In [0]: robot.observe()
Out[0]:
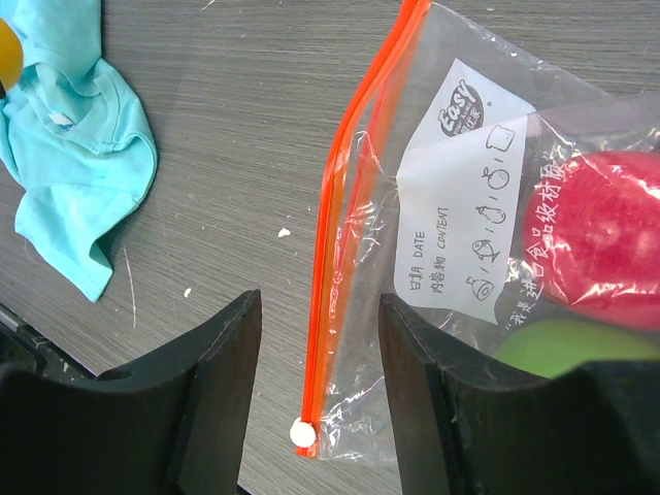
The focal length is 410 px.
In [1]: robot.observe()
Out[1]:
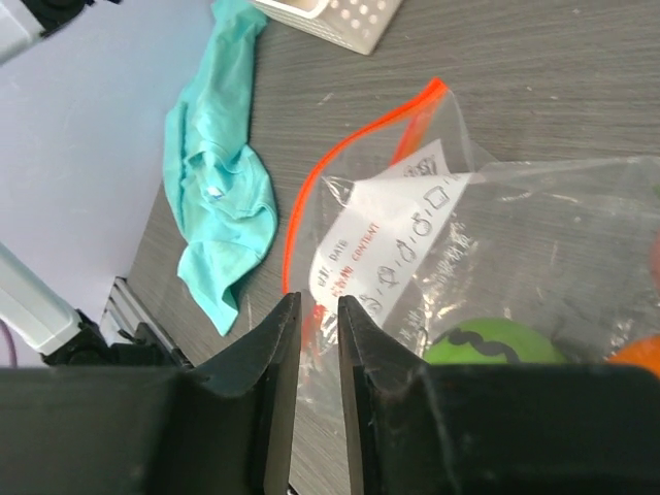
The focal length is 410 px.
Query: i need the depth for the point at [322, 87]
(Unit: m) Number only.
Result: 0.478
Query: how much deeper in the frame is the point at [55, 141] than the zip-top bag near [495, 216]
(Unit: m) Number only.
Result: 0.429
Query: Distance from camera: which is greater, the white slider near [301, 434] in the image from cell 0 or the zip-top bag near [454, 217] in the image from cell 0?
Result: white slider
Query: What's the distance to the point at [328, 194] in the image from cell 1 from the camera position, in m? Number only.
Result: 0.232
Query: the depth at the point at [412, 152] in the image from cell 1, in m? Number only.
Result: 0.240
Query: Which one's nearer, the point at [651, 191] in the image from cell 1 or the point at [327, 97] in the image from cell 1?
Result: point at [651, 191] in the image from cell 1
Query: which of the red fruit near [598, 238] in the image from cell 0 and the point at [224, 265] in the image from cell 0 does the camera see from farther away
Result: point at [224, 265] in the image from cell 0
